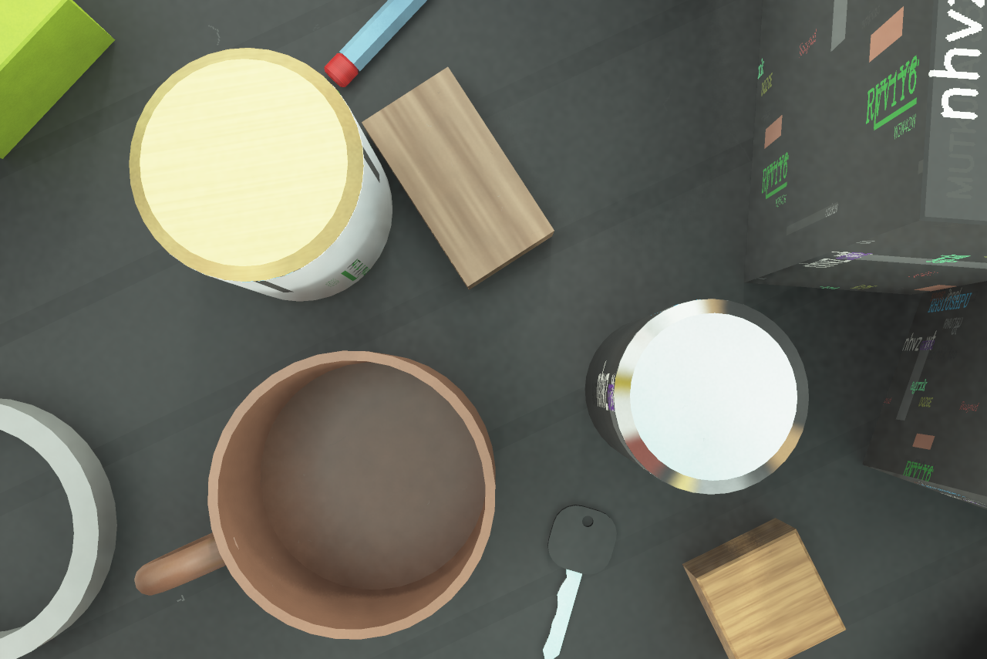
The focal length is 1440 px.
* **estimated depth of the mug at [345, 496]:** 0.516 m
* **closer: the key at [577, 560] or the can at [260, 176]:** The can
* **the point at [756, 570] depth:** 0.482 m
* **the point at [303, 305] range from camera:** 0.522 m
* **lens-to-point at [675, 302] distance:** 0.522 m
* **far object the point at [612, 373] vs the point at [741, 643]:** The point at [741, 643]
